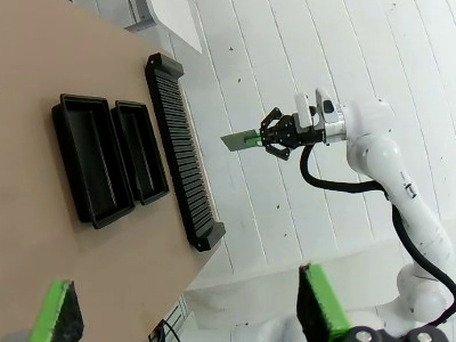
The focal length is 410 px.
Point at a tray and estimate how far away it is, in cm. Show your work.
Location: (89, 124)
Edges: (76, 96), (109, 223)
Size in pixels = √((109 - 76)² + (223 - 96)²) = 131 px
Physical size ≈ 18.9 cm
Depth = focal length × physical size / size in pixels = 410 × 18.9 / 131 = 59.2 cm
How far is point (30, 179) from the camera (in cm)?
47.2
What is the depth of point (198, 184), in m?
1.057
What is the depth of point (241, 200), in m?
2.143
